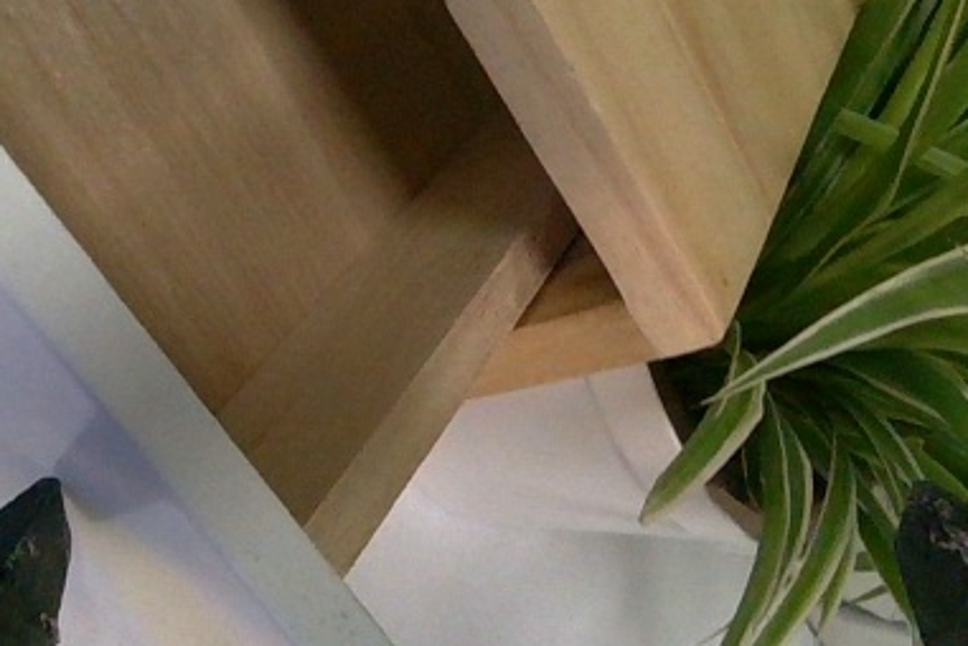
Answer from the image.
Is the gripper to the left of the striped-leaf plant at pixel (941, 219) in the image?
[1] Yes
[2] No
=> [1] Yes
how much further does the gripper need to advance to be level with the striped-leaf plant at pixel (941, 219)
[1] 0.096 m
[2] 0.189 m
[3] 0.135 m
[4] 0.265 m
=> [3] 0.135 m
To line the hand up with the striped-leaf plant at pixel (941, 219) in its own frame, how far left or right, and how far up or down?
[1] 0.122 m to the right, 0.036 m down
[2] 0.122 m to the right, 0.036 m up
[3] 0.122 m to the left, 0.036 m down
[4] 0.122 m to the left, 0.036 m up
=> [1] 0.122 m to the right, 0.036 m down
